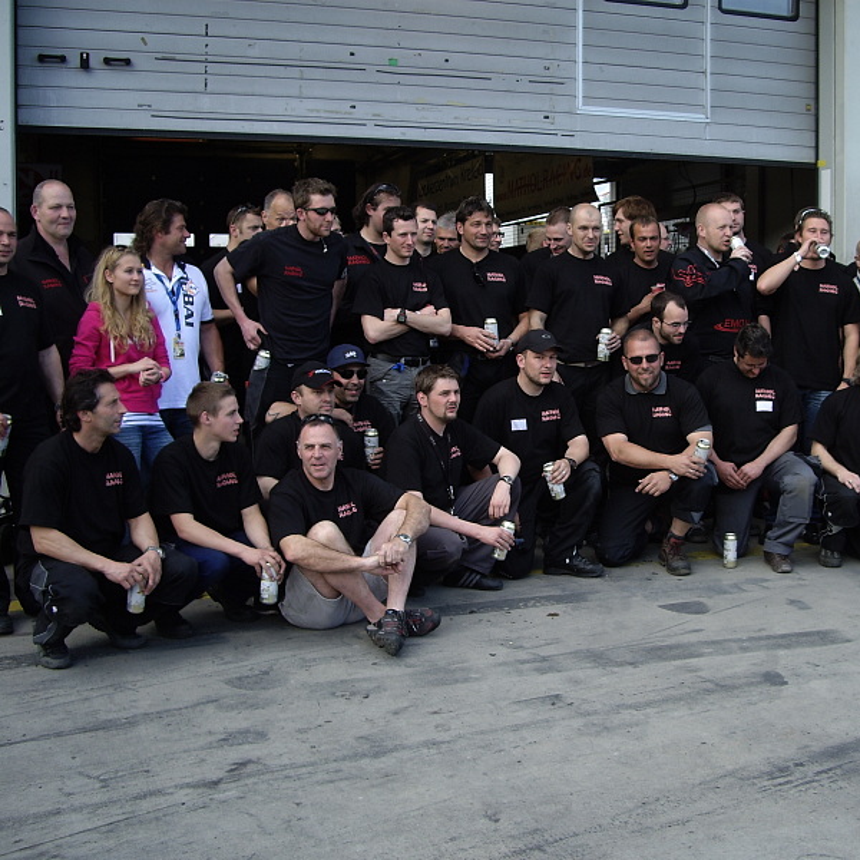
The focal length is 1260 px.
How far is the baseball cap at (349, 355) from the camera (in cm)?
578.0
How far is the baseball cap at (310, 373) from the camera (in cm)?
545.0
